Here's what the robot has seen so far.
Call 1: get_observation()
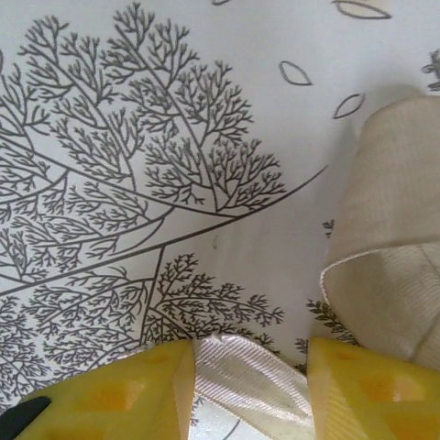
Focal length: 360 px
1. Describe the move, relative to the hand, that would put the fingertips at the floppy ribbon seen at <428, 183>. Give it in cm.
right by 3.1 centimeters, up by 5.1 centimeters, back by 1.1 centimeters
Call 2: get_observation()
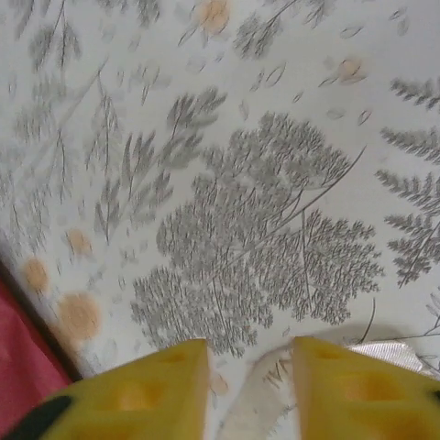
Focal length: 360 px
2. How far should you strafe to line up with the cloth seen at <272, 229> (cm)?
right by 1.2 centimeters
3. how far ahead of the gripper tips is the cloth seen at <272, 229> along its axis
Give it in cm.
9.0 centimeters
